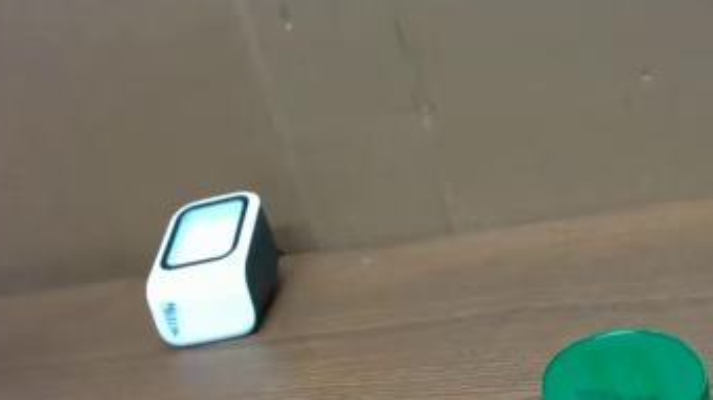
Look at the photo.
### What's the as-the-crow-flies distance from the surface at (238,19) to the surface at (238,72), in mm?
49 mm

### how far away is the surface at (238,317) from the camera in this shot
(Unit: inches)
22.5 in

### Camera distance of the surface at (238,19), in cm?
64.7 cm

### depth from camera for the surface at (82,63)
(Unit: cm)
72.5 cm

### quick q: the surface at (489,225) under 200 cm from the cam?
yes

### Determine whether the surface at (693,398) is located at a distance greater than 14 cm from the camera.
yes

